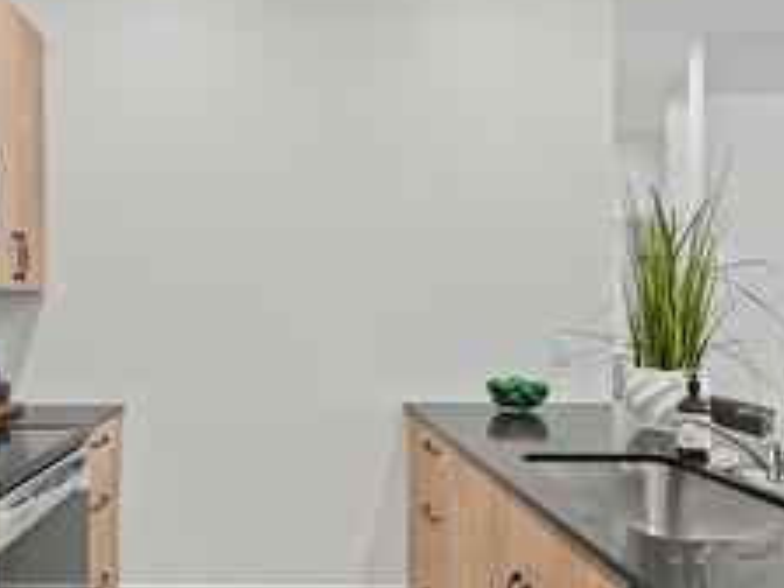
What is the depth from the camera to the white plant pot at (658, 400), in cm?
268.1
